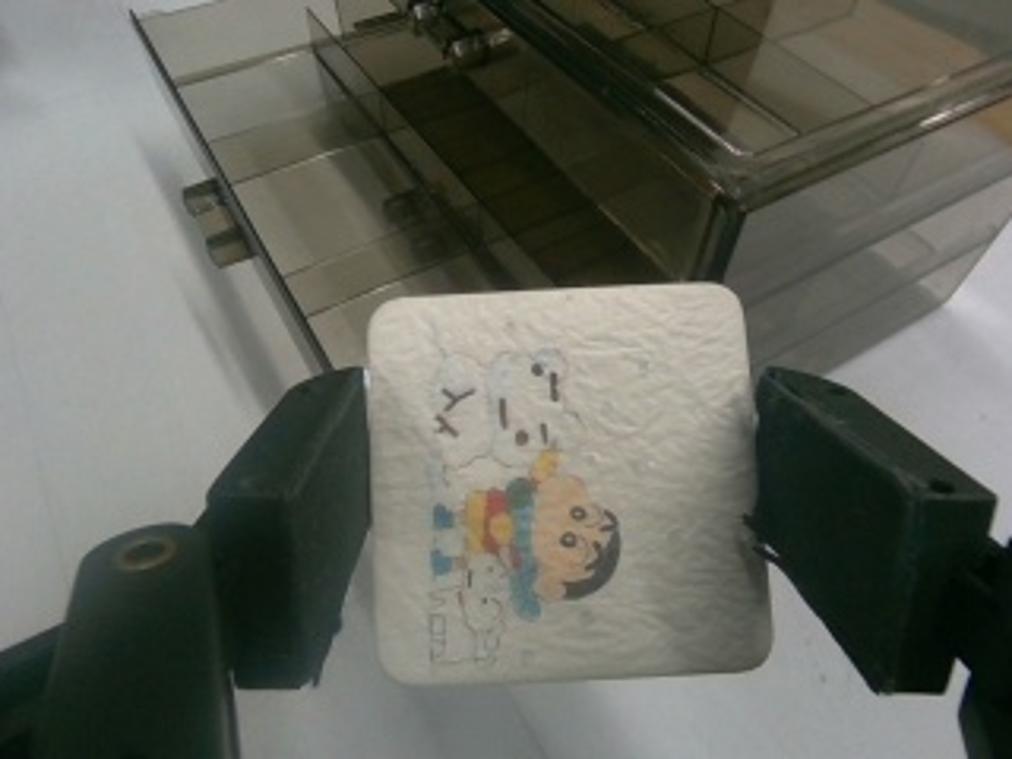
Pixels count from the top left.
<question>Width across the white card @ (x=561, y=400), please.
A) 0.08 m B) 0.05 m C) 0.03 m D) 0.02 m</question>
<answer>B)</answer>
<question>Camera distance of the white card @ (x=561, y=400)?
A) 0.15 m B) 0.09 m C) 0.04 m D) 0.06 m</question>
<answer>B)</answer>
